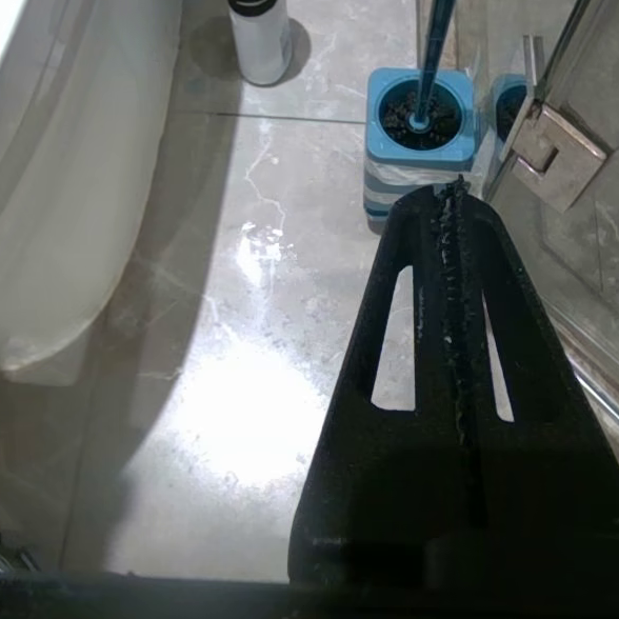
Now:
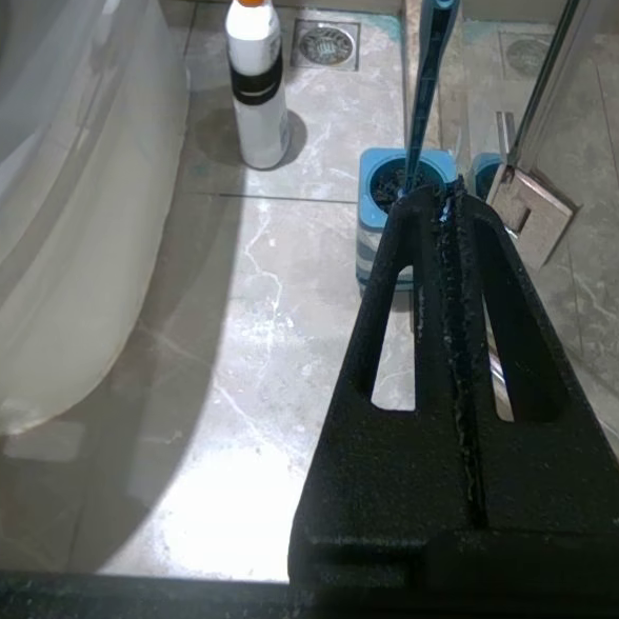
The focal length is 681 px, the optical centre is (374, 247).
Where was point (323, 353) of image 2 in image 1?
[329, 286]
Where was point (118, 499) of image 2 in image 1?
[119, 434]
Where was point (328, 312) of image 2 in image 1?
[334, 242]
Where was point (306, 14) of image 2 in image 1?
out of view
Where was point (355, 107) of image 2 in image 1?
[363, 16]
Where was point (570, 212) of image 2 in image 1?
[603, 155]
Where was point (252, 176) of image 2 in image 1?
[251, 93]
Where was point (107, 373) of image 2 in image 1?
[104, 307]
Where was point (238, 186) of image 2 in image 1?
[237, 104]
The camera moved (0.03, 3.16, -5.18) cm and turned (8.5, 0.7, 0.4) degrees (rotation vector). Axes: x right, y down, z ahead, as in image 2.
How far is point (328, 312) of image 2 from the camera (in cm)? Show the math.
Match in image 1: (334, 242)
Lens distortion: small
With the camera's turn undone = (334, 242) rotated by (-8.5, -0.7, -0.4) degrees = (326, 344)
Shift in y = 344 − 312 = 32 px
Pixels from centre = 344 − 247 = 97 px
Depth = (focal length × move down − pixels from centre × move ahead) / shift = (681 × 3.16 − 97 × (-5.18)) / 32 = (2151.96 − (-502.46)) / 32 = 2654.42 / 32 = 83.0 cm
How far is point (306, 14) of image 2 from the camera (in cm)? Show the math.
Match in image 1: out of view, so can't triangulate
Depth by eye ≈ 106.3 cm
